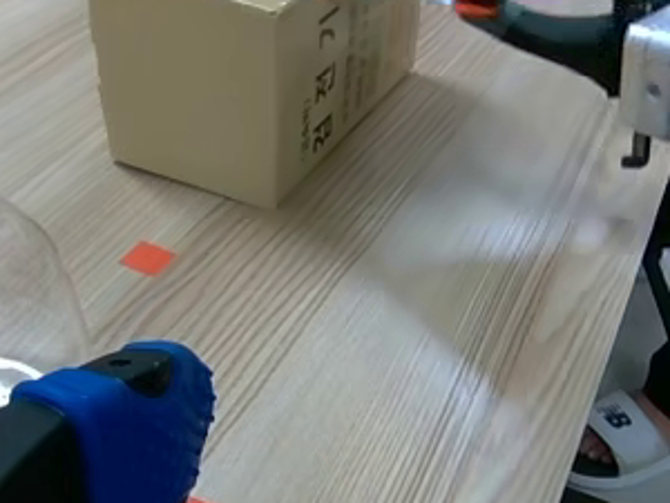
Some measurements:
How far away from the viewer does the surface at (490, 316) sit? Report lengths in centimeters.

38.1 centimeters.

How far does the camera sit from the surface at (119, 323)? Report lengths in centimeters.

37.1 centimeters.

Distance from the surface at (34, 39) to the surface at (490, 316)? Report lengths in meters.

0.357 meters.

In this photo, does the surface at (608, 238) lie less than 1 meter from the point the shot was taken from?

Yes.

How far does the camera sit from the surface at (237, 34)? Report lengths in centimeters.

38.6 centimeters.

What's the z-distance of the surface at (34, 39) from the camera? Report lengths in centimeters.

57.4 centimeters.

